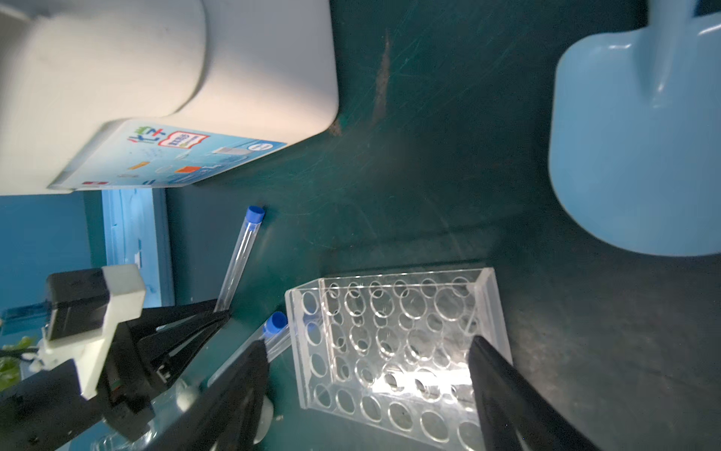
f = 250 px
In standard image coordinates, where y grows downward, which of the blue cap at (254, 215) or the blue lid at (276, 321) has the larger y value?
Answer:
the blue lid
If y grows downward from the top of the photo, does the blue lid have a bigger y than the blue cap at (254, 215)?
Answer:
yes
